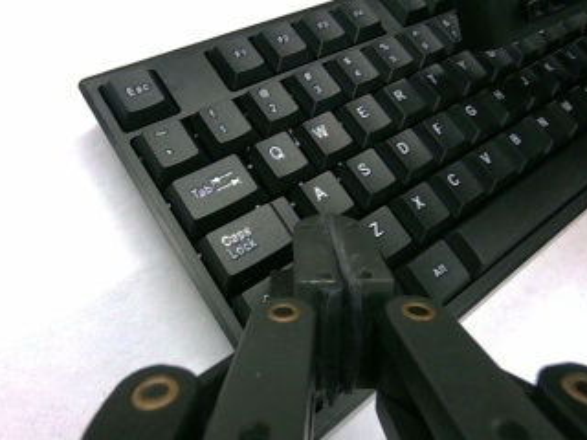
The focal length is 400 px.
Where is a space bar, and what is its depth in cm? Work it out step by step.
Pixel: (492, 233)
Edges: (532, 172), (560, 207)
Apparent size = sqrt((560 - 532)^2 + (207 - 172)^2) = 45 px
Real size ≈ 1.6 cm
Depth = focal length * real size / apparent size = 400 * 1.6 / 45 = 14.2 cm
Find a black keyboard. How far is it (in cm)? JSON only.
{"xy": [334, 110], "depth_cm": 14.5}
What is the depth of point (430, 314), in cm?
6.7
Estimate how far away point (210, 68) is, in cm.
13.8
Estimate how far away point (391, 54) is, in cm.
15.6
